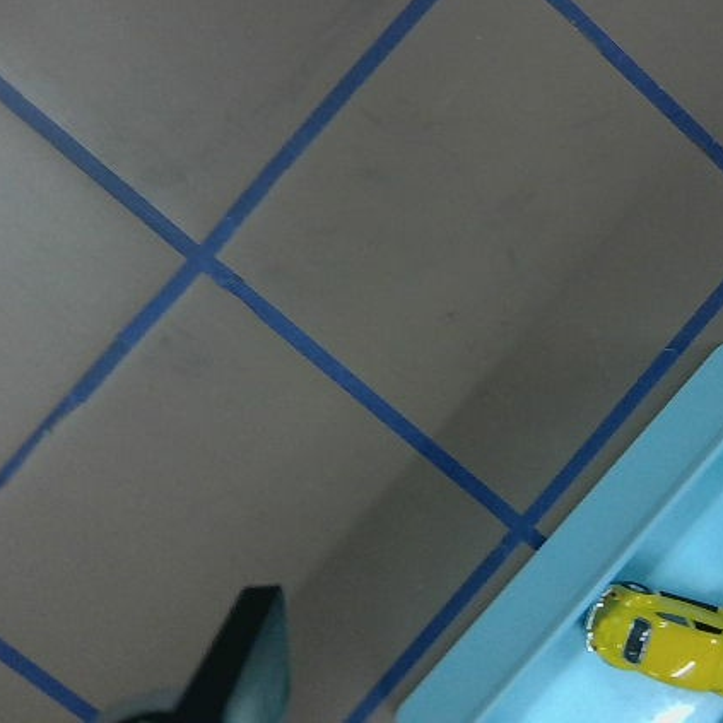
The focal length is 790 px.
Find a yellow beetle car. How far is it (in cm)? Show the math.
Pixel: (693, 645)
Opposite edges: (663, 680), (685, 599)
Size in the image = √((685 - 663)² + (680 - 599)²) = 84 px
Real size ≈ 4.7 cm
Distance from the camera = focal length · real size / size in the image = 790 · 4.7 / 84 = 44.2 cm
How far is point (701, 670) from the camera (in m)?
0.436
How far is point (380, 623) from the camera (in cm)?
45.9
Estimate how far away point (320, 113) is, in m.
0.433
